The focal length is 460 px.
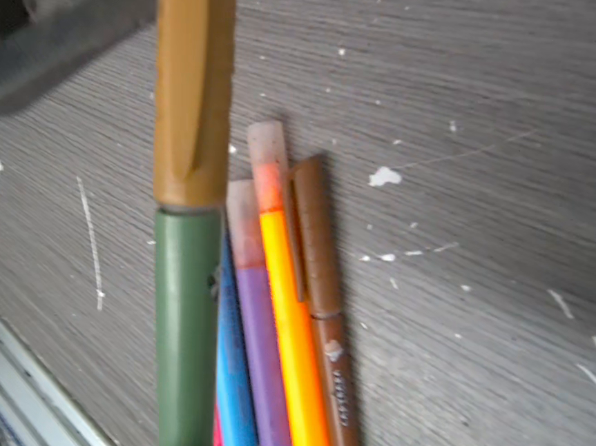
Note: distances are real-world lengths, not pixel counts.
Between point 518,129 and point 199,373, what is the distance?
13.7 cm

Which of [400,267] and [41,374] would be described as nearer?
[400,267]

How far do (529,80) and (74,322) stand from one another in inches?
10.16

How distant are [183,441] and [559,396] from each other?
13.5cm

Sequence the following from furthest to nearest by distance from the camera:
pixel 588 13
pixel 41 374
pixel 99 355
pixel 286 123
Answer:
pixel 41 374 → pixel 99 355 → pixel 286 123 → pixel 588 13

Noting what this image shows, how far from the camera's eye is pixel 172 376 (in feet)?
0.242

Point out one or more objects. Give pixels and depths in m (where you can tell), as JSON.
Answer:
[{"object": "dark green barrel", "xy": [181, 333], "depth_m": 0.072}, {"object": "tan pen cap", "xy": [194, 12]}]

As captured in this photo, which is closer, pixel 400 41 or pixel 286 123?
pixel 400 41

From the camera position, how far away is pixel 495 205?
0.173m

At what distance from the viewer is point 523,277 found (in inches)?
6.73

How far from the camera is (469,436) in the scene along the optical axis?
0.180 m

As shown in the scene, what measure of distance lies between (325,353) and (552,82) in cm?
11.3

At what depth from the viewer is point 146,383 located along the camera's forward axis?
0.247 metres

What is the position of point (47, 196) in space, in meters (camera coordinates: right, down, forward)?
(-0.166, -0.017, 0.279)

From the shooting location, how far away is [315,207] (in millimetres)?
188

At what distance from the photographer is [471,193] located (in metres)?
0.176

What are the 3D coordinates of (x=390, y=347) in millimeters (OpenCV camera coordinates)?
(32, 44, 189)

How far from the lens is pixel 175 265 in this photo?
0.227 feet
